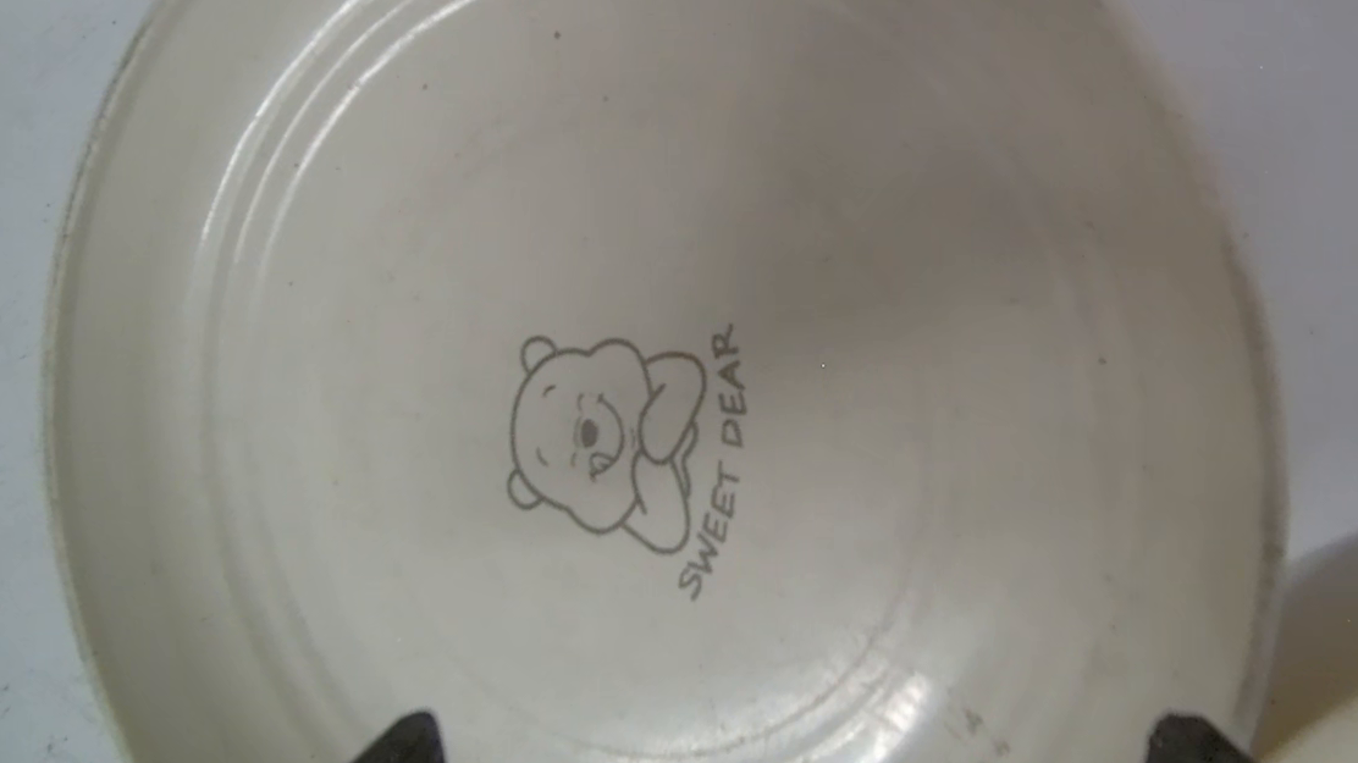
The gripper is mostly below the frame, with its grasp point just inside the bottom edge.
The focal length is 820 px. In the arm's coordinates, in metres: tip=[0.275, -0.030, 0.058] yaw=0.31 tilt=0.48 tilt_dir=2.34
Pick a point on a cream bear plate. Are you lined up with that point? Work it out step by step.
Cream bear plate: at (657, 353)
Going straight down, the gripper lands at: (845, 586)
Offset right in the picture ≈ -0.034 m
Offset up in the picture ≈ 0.037 m
Picture right, in the arm's axes = (cos(yaw), sin(yaw)) = (cos(0.31), sin(0.31)) = (0.952, 0.305)
Picture up, in the arm's axes = (-sin(yaw), cos(yaw)) = (-0.305, 0.952)
Move = offset right · picture right + offset up · picture up = -0.034 · (0.952, 0.305) + 0.037 · (-0.305, 0.952) = (-0.044, 0.025) m
Target = tip + move = (0.275, -0.030) + (-0.044, 0.025) = (0.231, -0.005) m
Distance to move = √((-0.044)² + 0.025²) = 0.051 m
Lined up (within 0.02 m)? 0.051 ≥ 0.02, so no
